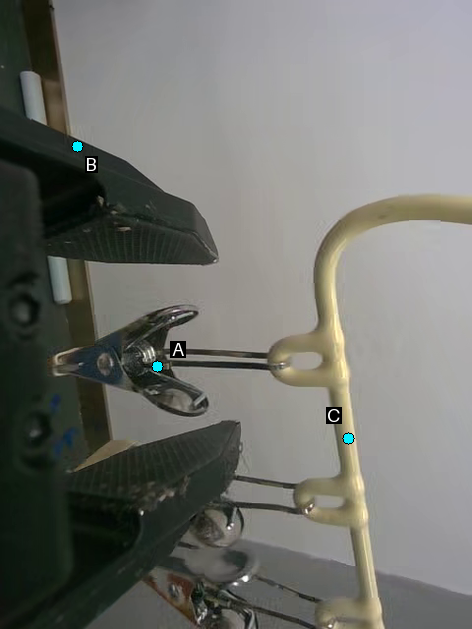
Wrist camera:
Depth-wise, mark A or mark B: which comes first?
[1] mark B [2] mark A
[1]
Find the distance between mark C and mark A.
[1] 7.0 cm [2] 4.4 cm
[1]
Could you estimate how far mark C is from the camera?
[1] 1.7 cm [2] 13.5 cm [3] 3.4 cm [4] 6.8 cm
[2]
